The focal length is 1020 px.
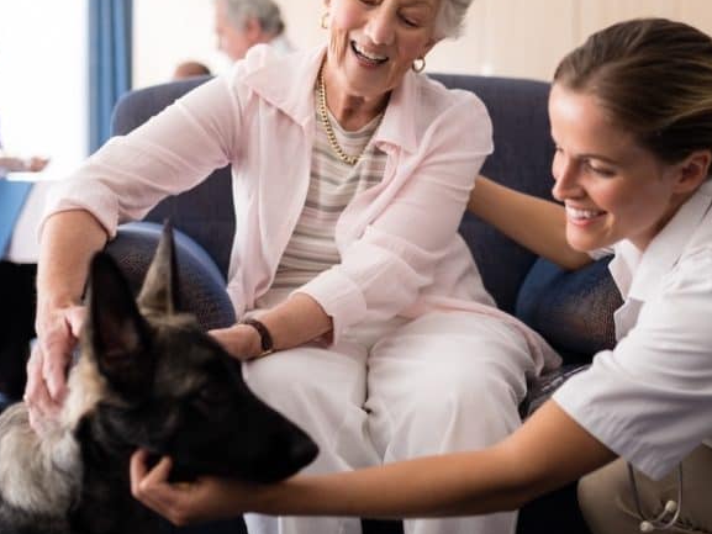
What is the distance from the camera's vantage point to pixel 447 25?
1.86 meters

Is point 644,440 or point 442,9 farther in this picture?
point 442,9

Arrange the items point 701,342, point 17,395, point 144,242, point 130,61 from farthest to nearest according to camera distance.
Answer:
point 130,61 > point 17,395 > point 144,242 > point 701,342

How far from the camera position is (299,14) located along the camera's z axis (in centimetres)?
570

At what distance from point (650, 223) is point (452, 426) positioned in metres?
0.41

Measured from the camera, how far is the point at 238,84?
1.89 m

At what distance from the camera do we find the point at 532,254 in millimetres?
2378

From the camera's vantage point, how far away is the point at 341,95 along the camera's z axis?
191 cm

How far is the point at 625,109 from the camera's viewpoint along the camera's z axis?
121cm

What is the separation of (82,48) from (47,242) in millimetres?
5139

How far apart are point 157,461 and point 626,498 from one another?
701 millimetres

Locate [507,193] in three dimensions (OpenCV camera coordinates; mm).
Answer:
(303, -148, 2023)

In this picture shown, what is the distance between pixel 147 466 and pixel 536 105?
1.54 metres

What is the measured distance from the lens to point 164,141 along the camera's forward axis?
5.97 feet

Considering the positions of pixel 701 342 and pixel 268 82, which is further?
pixel 268 82

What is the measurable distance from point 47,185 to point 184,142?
2.26 meters

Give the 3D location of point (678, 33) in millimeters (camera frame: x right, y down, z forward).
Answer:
(406, -295, 1249)

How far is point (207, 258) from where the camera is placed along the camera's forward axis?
210 centimetres

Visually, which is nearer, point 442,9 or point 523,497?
point 523,497

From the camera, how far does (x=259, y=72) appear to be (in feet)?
6.24

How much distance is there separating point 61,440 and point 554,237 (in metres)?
1.05

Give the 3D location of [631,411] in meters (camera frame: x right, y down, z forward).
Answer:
(0.32, 0.17, 1.17)

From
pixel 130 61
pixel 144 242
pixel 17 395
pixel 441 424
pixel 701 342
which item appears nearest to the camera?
pixel 701 342
